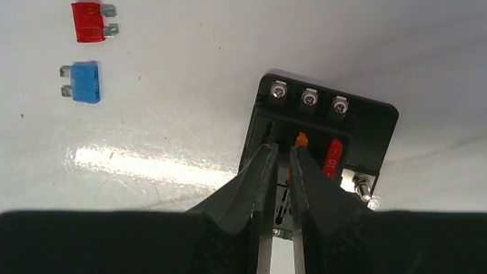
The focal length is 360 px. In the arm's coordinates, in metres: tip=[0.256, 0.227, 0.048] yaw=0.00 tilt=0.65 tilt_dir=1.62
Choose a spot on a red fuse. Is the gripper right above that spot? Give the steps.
Red fuse: at (88, 14)
Where the gripper would land: (280, 135)
Gap right in the picture ~ -0.092 m
Gap up in the picture ~ 0.058 m
Picture right, in the arm's axes = (cos(yaw), sin(yaw)) = (cos(0.00), sin(0.00)) = (1.000, 0.000)
Picture up, in the arm's axes = (-sin(yaw), cos(yaw)) = (0.000, 1.000)
Move = gap right * picture right + gap up * picture up = -0.092 * (1.000, 0.000) + 0.058 * (0.000, 1.000) = (-0.092, 0.058) m
Goal = tip + move = (0.256, 0.227) + (-0.092, 0.058) = (0.164, 0.285) m
Length of the move = sqrt((-0.092)**2 + 0.058**2) = 0.109 m
Lined up (within 0.02 m)? 0.109 >= 0.02, so no
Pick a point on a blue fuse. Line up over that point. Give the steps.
Blue fuse: at (84, 73)
Where the gripper would land: (280, 135)
Gap right in the picture ~ -0.098 m
Gap up in the picture ~ 0.030 m
Picture right, in the arm's axes = (cos(yaw), sin(yaw)) = (cos(0.00), sin(0.00)) = (1.000, 0.000)
Picture up, in the arm's axes = (-sin(yaw), cos(yaw)) = (0.000, 1.000)
Move = gap right * picture right + gap up * picture up = -0.098 * (1.000, 0.000) + 0.030 * (0.000, 1.000) = (-0.098, 0.030) m
Goal = tip + move = (0.256, 0.227) + (-0.098, 0.030) = (0.158, 0.257) m
Length of the move = sqrt((-0.098)**2 + 0.030**2) = 0.102 m
Lined up already (within 0.02 m)? 0.102 >= 0.02, so no
